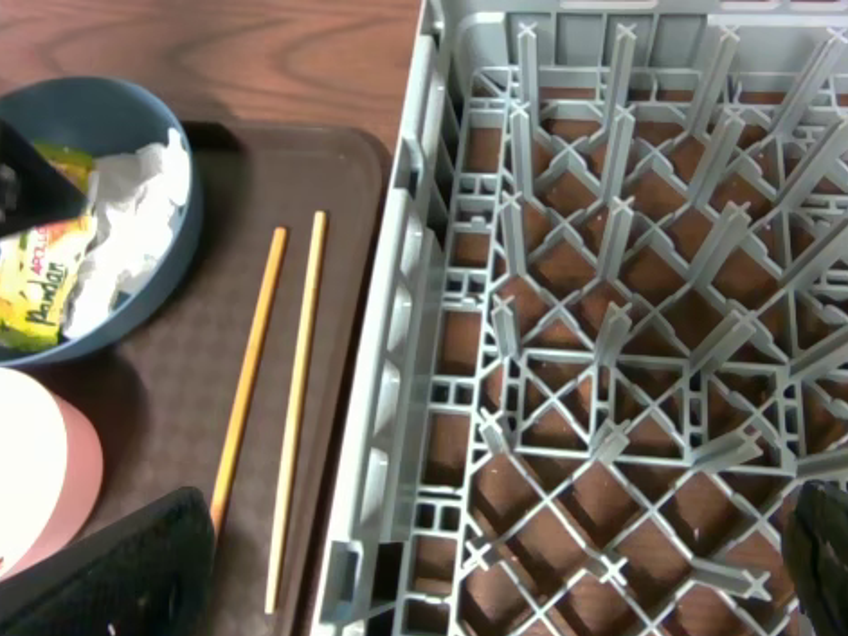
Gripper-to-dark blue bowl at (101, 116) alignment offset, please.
Slide 0.266 m to the left and 0.035 m up.
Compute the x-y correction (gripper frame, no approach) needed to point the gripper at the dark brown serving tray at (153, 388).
The in-plane displacement from the gripper axis to the dark brown serving tray at (153, 388) amounts to 0.209 m to the left and 0.115 m down.
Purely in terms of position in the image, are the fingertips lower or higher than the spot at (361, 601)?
In the image, the fingertips appear higher than the spot at (361, 601).
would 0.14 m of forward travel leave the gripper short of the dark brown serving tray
Yes
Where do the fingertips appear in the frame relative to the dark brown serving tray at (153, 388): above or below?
The fingertips appear below the dark brown serving tray at (153, 388) in the frame.
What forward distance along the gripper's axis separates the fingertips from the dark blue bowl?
Looks like 0.342 m.
